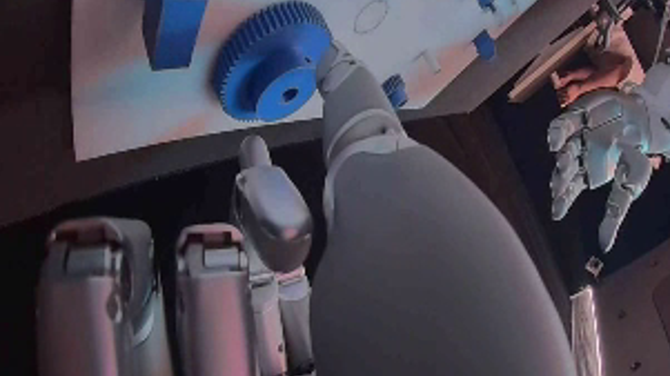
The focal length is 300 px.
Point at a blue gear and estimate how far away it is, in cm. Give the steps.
Pixel: (274, 58)
Edge pixels: (229, 117), (315, 9)
Apparent size = √((315 - 229)² + (117 - 9)²) = 138 px
Actual size ≈ 5.8 cm
Depth = focal length · actual size / apparent size = 300 · 5.8 / 138 = 12.6 cm
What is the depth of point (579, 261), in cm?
215.4
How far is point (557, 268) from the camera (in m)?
2.207
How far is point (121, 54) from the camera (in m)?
0.087
